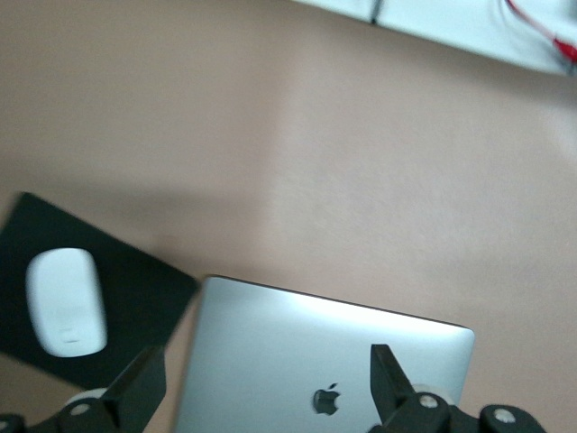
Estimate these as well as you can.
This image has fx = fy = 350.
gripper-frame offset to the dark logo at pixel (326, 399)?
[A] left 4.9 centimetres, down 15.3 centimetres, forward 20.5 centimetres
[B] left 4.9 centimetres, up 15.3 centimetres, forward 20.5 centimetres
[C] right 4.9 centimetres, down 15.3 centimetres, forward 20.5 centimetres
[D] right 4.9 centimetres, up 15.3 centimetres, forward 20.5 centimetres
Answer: C
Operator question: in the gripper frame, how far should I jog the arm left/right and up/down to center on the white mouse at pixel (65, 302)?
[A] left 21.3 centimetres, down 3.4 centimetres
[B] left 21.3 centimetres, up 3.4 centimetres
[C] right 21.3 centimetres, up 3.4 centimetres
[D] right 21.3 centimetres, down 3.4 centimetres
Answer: A
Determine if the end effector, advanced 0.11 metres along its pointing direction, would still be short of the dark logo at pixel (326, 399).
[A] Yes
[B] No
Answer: A
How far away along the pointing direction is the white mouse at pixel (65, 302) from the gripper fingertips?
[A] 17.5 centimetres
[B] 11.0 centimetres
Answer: A
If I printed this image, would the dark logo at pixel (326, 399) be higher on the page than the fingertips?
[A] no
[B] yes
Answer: A
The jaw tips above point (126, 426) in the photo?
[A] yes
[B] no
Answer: A
